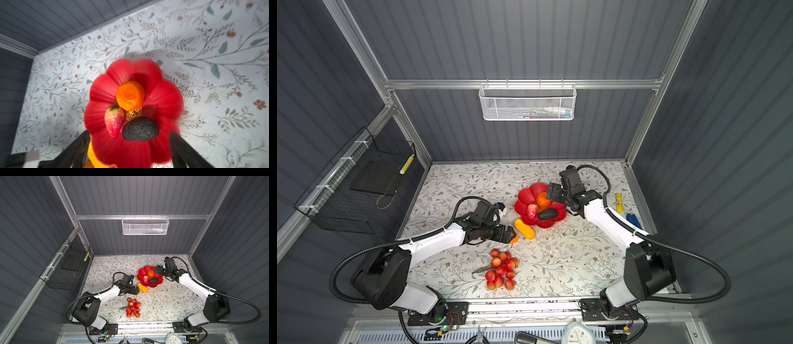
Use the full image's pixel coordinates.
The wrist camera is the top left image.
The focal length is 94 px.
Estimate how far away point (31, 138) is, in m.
0.421
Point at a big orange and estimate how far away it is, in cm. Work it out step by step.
Location: (130, 95)
Endpoints: (116, 97), (144, 94)
Size in the image = sqrt((144 - 116)^2 + (97 - 94)^2) = 28 px
Actual size: about 6.7 cm
Distance = focal length * actual size / size in the image = 94 * 6.7 / 28 = 22.5 cm
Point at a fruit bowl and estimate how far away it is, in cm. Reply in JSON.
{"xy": [161, 93], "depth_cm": 22.9}
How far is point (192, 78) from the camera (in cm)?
23.1
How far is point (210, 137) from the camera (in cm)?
19.5
